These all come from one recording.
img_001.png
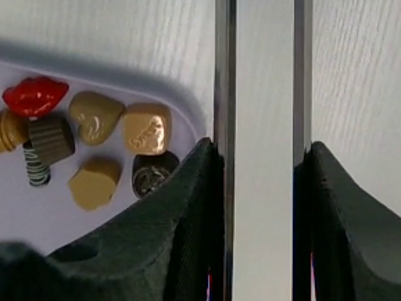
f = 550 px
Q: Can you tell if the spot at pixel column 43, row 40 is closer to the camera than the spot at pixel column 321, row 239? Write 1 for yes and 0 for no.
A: 0
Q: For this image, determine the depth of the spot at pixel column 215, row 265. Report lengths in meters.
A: About 0.125 m
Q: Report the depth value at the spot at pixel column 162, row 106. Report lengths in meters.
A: About 0.297 m
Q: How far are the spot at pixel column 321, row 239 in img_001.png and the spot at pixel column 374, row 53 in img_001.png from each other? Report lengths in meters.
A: About 0.204 m
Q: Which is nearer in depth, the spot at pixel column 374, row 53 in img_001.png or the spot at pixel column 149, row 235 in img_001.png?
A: The spot at pixel column 149, row 235 in img_001.png
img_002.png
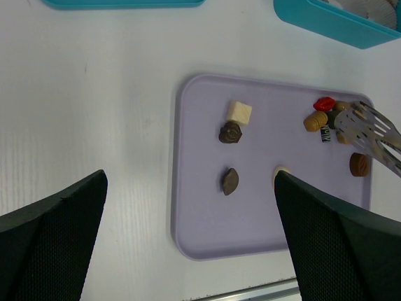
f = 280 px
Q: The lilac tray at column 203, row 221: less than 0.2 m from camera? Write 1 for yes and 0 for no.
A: 0
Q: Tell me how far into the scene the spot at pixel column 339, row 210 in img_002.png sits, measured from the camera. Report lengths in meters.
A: About 0.092 m
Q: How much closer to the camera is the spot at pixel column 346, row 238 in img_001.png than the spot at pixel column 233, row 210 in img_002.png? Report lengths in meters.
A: 0.265 m
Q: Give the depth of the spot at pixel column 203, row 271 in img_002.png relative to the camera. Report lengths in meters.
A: About 0.340 m
